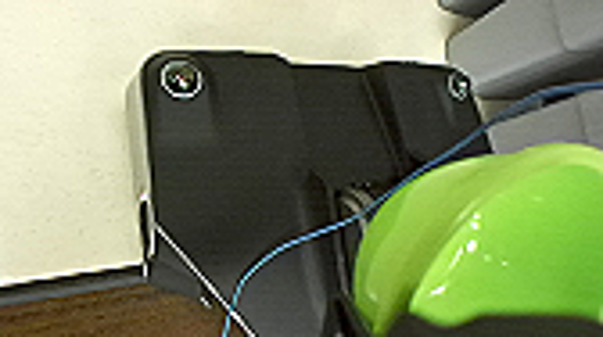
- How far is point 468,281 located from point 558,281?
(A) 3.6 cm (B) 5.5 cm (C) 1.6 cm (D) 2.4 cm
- (A) 3.6 cm
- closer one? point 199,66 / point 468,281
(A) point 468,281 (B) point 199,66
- (A) point 468,281
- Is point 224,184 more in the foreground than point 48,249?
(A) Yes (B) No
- (A) Yes
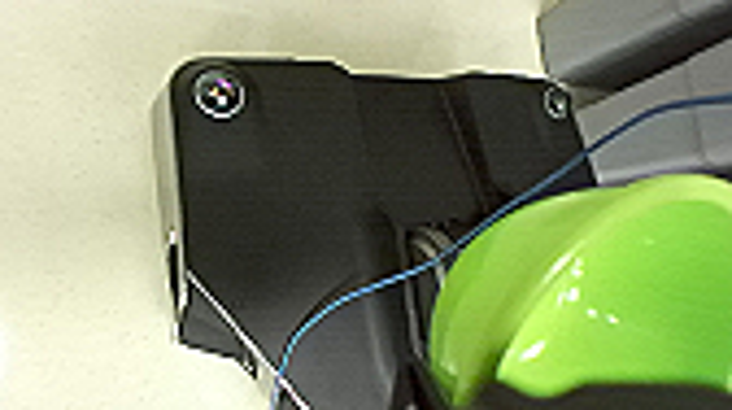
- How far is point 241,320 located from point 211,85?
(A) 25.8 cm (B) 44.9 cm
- (A) 25.8 cm
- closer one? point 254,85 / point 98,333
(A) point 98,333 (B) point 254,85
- (B) point 254,85
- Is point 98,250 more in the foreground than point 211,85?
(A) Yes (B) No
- (B) No
